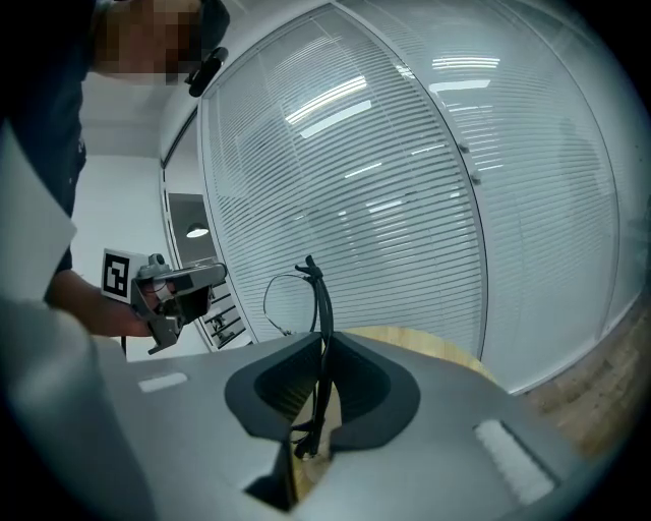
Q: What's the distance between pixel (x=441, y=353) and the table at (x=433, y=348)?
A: 1.1in
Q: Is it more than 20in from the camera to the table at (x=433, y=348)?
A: No
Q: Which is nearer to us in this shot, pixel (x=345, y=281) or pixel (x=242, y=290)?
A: Pixel (x=345, y=281)
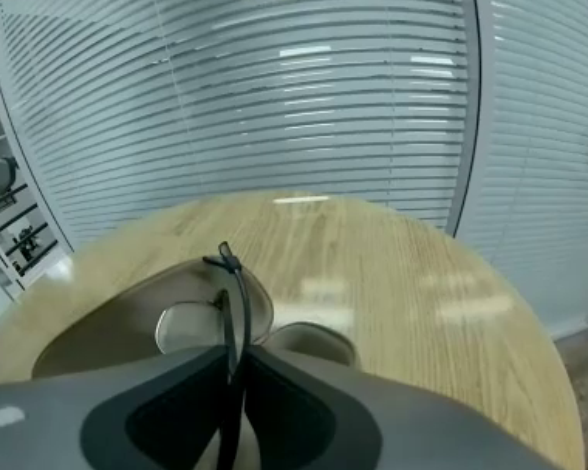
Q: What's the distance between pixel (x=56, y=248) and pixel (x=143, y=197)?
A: 87.1in
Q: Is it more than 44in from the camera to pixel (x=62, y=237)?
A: No
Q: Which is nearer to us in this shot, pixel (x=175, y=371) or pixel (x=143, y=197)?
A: Pixel (x=175, y=371)
